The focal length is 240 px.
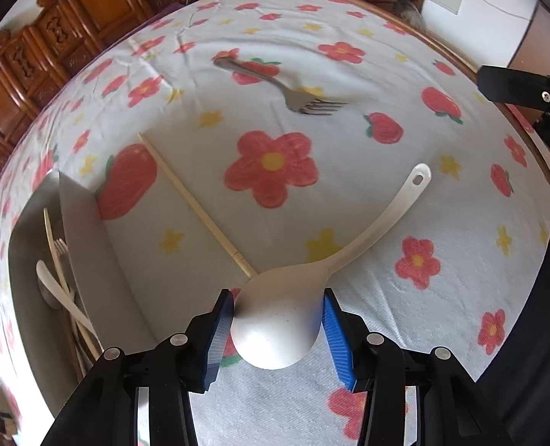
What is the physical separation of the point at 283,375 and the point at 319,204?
112 millimetres

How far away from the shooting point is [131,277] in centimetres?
15.1

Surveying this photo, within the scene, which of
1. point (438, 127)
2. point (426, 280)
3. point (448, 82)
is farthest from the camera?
point (448, 82)

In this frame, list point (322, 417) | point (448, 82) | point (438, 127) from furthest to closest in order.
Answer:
point (448, 82)
point (438, 127)
point (322, 417)

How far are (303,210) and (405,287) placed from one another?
84 mm

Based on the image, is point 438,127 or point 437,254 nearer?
point 437,254

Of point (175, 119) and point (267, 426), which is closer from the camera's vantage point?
point (267, 426)

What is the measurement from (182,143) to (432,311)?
0.233 metres

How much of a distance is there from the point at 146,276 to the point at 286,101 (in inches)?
7.20

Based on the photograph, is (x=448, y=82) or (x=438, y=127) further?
(x=448, y=82)

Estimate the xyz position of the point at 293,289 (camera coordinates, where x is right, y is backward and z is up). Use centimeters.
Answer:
(1.0, -12.1, -3.5)

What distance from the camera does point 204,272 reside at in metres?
0.146

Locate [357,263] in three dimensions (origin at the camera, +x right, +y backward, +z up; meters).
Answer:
(0.051, -0.138, -0.025)

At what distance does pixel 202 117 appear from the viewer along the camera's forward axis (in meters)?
0.192

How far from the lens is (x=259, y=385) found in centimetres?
11.9

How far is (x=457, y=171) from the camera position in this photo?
5.96 inches

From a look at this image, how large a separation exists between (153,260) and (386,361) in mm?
156

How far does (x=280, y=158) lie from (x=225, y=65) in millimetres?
153

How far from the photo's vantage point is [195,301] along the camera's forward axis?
14.1 cm

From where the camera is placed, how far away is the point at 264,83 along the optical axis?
0.199 m

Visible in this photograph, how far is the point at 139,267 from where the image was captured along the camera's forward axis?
0.152 m

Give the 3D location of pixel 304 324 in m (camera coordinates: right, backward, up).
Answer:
(0.015, -0.109, -0.051)

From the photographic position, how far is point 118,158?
0.631ft
